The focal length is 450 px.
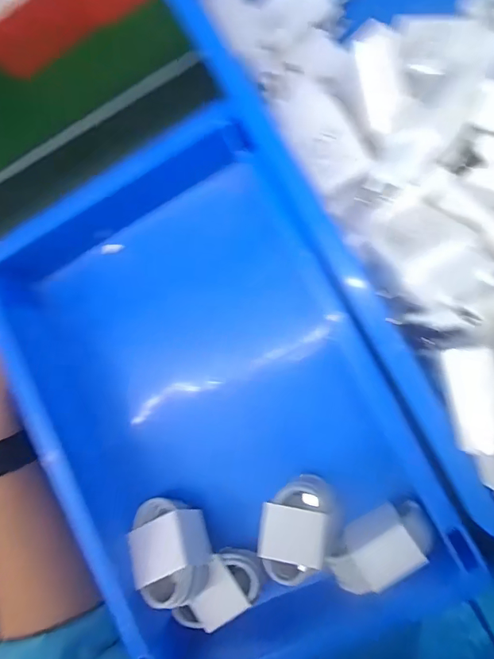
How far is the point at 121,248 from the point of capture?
34.2 centimetres

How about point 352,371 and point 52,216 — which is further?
point 352,371

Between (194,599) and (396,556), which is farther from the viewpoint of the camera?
(194,599)

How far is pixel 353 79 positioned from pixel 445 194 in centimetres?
9.1

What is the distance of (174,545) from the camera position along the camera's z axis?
28.5cm

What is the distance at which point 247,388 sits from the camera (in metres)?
0.387

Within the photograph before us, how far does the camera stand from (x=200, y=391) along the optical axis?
1.247ft

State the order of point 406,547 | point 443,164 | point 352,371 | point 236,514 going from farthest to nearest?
1. point 352,371
2. point 236,514
3. point 406,547
4. point 443,164

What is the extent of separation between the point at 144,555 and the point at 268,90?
30.1 cm

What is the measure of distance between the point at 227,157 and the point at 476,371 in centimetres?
19.9

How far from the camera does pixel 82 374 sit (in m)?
0.329

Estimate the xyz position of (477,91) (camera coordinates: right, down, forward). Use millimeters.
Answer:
(111, -114, 215)

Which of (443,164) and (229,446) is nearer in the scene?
(443,164)

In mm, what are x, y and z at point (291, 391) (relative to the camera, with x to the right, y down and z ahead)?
(38, 53, 382)

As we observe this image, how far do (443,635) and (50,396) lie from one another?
0.278 meters

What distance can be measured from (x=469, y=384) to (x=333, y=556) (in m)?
0.151

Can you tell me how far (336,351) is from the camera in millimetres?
372

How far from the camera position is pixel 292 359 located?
0.381m

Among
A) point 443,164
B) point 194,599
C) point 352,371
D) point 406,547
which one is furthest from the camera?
point 352,371

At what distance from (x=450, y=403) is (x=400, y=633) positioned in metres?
0.171

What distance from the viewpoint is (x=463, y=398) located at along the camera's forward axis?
0.654 ft

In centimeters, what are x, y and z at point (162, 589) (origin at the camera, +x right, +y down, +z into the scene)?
(-5.3, 16.4, 28.3)

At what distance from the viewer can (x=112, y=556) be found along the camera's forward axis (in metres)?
0.285
